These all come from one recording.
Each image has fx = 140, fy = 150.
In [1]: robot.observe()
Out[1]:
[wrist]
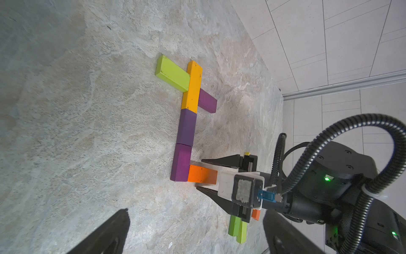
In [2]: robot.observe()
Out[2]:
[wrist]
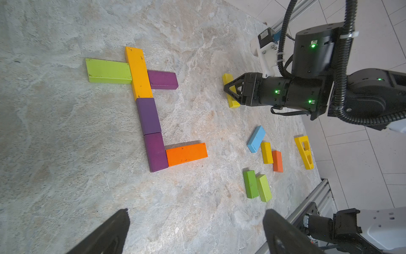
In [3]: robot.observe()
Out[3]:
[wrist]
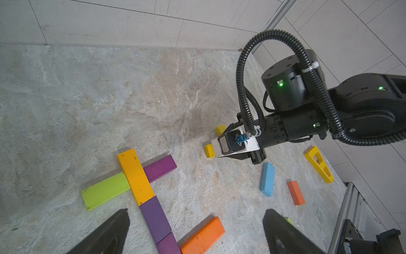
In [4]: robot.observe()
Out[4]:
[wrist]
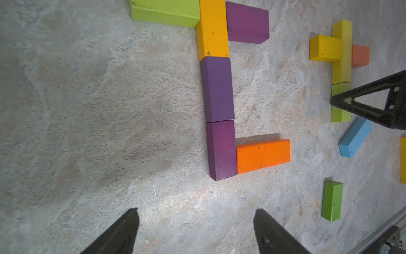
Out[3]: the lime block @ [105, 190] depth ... 215mm.
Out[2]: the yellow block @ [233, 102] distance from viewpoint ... 373mm.
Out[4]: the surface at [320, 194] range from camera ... 246mm.
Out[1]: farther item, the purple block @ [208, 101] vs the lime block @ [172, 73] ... The purple block.
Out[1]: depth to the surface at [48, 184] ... 136mm.
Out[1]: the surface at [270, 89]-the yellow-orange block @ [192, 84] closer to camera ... The yellow-orange block @ [192, 84].
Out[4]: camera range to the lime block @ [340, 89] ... 230mm.
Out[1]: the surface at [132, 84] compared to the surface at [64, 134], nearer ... The surface at [64, 134].
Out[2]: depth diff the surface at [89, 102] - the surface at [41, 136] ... 36mm.
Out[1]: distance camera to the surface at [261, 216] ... 529mm.
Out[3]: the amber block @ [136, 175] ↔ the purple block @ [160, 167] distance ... 42mm.
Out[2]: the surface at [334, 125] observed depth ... 590mm.
